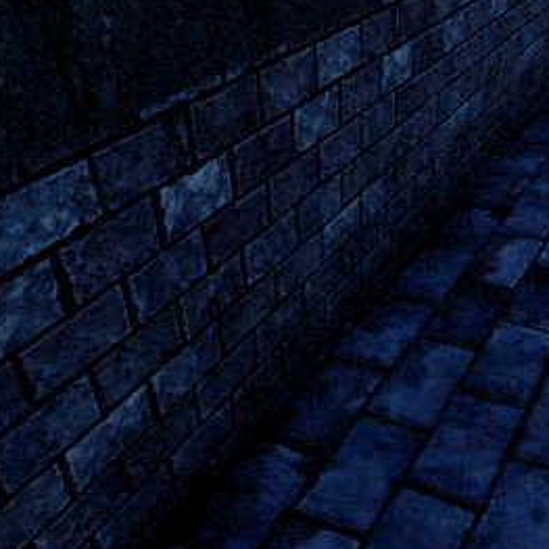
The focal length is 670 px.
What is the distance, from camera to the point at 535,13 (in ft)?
14.7

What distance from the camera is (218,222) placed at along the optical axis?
1.93 metres

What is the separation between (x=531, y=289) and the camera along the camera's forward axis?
306 cm

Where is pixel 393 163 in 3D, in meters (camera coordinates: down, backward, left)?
(-0.44, -2.98, -0.51)

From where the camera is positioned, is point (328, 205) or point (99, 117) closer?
point (99, 117)

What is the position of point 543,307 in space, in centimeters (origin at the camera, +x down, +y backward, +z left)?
(16, -291, -117)

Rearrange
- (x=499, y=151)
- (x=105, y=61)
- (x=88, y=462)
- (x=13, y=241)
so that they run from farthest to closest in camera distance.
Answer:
(x=499, y=151)
(x=88, y=462)
(x=105, y=61)
(x=13, y=241)

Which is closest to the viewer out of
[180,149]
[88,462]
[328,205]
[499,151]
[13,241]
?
[13,241]

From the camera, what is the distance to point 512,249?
11.1ft

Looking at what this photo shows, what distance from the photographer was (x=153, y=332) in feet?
5.78

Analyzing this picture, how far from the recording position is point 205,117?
5.94ft

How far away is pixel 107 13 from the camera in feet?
4.85

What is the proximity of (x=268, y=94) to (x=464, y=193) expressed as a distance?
2.26m

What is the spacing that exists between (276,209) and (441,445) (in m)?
0.95

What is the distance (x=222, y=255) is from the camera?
1979 mm

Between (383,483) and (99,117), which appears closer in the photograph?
(99,117)

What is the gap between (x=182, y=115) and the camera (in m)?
1.73

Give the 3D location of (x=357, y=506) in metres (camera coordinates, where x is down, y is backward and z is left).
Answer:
(0.72, -1.97, -0.26)

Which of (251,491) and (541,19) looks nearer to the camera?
(251,491)

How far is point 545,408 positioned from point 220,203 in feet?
4.47

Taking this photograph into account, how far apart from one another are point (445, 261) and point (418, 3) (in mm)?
1104

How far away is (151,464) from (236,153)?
0.90 metres

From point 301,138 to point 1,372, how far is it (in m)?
1.26
